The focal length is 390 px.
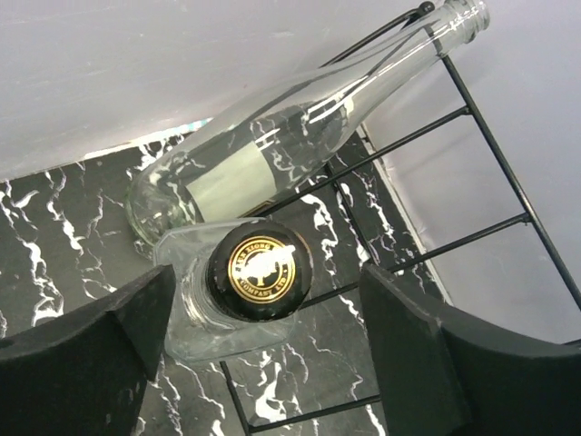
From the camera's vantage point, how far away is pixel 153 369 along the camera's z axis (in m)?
0.12

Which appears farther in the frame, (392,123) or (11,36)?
(392,123)

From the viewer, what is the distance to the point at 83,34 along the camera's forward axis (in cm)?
26.7

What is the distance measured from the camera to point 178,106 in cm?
39.9

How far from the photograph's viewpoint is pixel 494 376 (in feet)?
0.21

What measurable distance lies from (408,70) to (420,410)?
254mm

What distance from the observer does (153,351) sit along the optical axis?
12.2 cm

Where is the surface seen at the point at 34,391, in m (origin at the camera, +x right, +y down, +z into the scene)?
(-0.040, 0.028, 0.059)

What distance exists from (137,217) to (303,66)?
24.1 cm

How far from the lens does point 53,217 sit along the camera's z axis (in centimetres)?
35.0

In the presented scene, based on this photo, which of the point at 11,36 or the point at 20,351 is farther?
the point at 11,36

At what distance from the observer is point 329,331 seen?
0.41m

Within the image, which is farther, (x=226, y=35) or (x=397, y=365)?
(x=226, y=35)

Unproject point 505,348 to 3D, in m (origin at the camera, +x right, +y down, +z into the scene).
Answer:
(0.037, 0.023, 0.070)

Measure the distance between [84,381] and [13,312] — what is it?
1.022 feet

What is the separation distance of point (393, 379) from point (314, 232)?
32.6 cm

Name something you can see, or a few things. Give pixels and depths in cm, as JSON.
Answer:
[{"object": "white wall", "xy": [67, 82], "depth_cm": 29.7}]

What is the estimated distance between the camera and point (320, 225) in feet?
1.45
